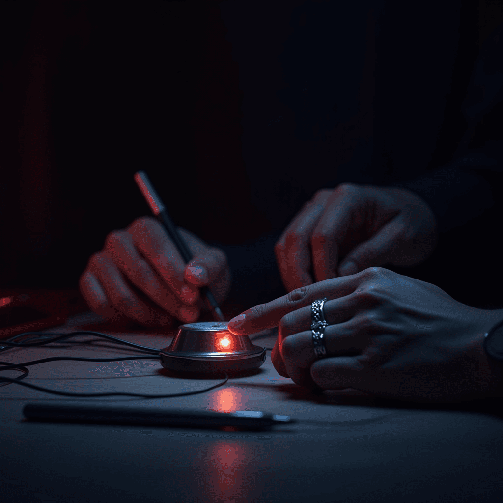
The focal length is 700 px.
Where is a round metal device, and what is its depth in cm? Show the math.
Position in the image: (211, 350)
Edge pixels: (164, 349), (265, 352)
Span in pixels = √((265 - 164)² + (352 - 349)²) = 101 px
Actual span ≈ 5.6 cm
Distance from the camera = focal length · actual span / span in pixels = 700 · 5.6 / 101 = 38.8 cm
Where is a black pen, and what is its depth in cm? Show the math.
Position in the image: (149, 416)
Edge pixels: (22, 412), (294, 422)
Span in pixels = √((294 - 22)² + (422 - 412)²) = 272 px
Actual span ≈ 12.3 cm
Distance from the camera = focal length · actual span / span in pixels = 700 · 12.3 / 272 = 31.7 cm
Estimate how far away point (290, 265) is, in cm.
54.7
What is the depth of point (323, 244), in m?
0.527
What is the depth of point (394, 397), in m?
0.342
